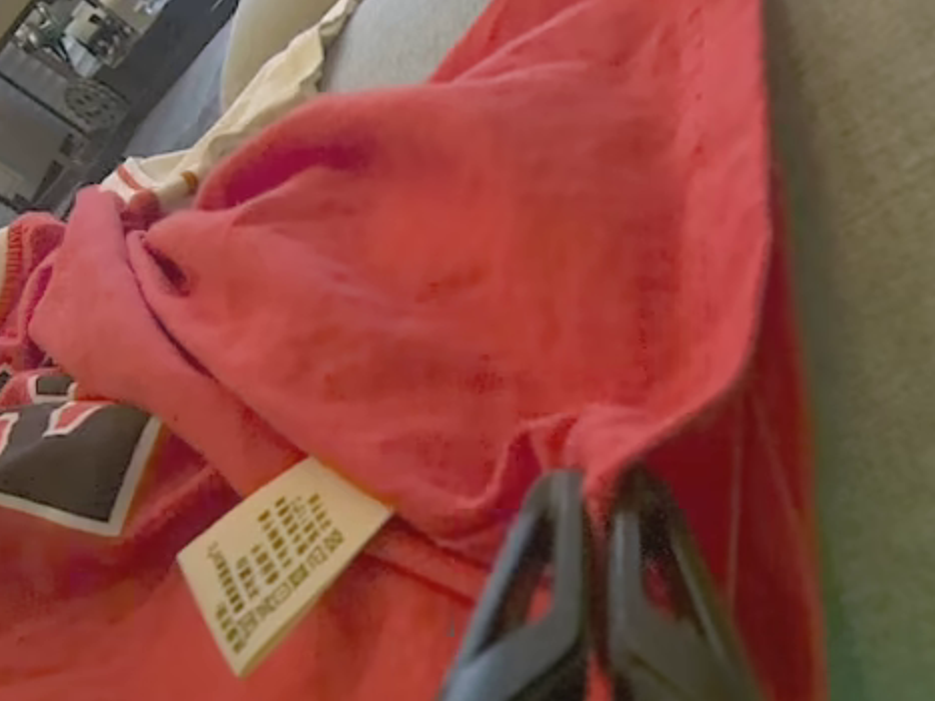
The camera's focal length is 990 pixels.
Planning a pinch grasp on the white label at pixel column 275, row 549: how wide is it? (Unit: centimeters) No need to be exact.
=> 3 centimeters.
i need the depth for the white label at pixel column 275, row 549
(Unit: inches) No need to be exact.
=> 5 inches.
